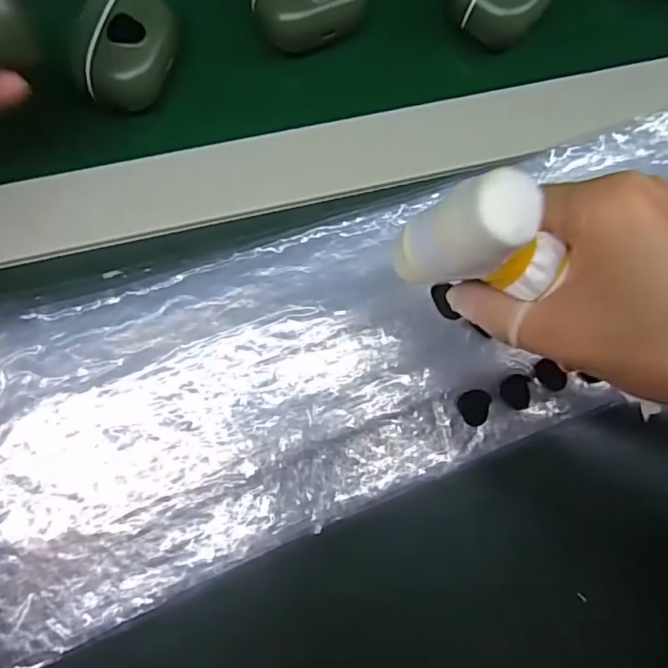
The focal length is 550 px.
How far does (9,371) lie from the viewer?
0.814 feet

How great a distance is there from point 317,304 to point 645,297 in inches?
5.88

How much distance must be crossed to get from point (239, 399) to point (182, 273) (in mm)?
70

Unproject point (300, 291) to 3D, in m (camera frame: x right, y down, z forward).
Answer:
(-0.018, -0.020, 0.279)

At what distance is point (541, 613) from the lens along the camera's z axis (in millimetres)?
347

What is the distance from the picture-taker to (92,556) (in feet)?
0.78

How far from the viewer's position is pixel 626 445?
0.32 meters

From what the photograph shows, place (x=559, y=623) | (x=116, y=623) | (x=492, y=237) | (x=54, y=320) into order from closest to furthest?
1. (x=492, y=237)
2. (x=116, y=623)
3. (x=54, y=320)
4. (x=559, y=623)

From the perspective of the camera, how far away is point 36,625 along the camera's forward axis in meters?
0.23

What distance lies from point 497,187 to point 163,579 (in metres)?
0.21

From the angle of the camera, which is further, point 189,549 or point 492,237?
point 189,549

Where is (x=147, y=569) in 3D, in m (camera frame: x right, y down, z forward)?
(-0.087, 0.110, 0.241)

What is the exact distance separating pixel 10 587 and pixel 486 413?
23.8cm

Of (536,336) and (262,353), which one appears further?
(262,353)

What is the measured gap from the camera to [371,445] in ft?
0.87

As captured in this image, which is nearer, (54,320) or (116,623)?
(116,623)

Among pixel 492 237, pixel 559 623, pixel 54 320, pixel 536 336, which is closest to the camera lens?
pixel 492 237

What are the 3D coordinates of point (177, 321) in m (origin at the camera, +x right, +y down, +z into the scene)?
(-0.077, -0.004, 0.266)

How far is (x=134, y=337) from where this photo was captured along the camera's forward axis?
0.26m

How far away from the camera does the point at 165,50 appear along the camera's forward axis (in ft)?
0.95

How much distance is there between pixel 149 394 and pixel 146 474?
0.04 meters

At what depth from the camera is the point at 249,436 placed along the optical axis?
257 mm

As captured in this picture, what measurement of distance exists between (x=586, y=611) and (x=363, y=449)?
7.69 inches
